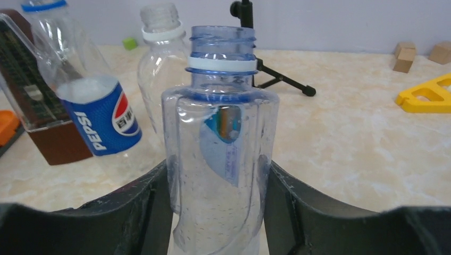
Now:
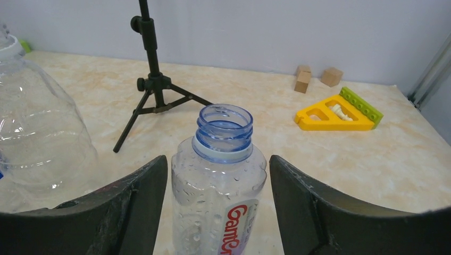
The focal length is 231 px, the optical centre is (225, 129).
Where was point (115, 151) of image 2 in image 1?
hidden
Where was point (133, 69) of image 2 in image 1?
hidden
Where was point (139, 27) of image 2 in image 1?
[238, 11]
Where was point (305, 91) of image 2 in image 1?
[407, 71]
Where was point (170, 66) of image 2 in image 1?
[254, 51]
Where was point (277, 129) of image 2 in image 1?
[374, 111]
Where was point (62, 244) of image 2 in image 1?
on the gripper
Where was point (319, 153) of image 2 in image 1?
[430, 137]
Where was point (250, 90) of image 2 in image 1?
[339, 72]
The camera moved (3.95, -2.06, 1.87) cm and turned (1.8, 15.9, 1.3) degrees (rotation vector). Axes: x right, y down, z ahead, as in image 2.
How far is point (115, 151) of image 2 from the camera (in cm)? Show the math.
In image 1: hidden, so can't triangulate
Depth ≈ 32.9 cm
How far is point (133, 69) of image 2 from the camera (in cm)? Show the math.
In image 1: hidden, so can't triangulate
Depth ≈ 51.7 cm
